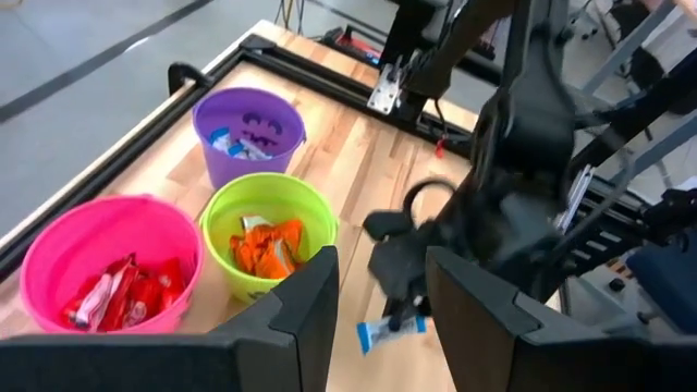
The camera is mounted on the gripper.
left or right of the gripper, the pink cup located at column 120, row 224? left
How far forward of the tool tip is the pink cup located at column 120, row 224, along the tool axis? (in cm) 25.6 cm
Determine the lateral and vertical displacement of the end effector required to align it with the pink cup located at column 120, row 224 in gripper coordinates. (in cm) left by 26.6 cm; down by 10.3 cm
